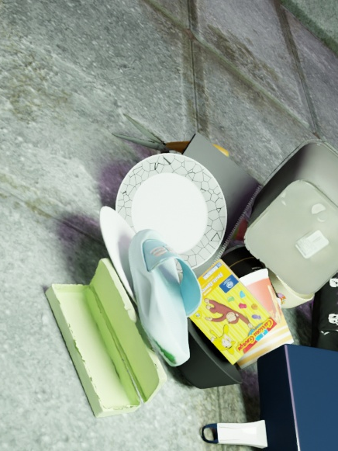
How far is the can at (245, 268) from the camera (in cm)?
123.3
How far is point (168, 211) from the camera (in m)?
1.13
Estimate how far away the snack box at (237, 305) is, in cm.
104.7
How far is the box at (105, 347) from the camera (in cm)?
89.1
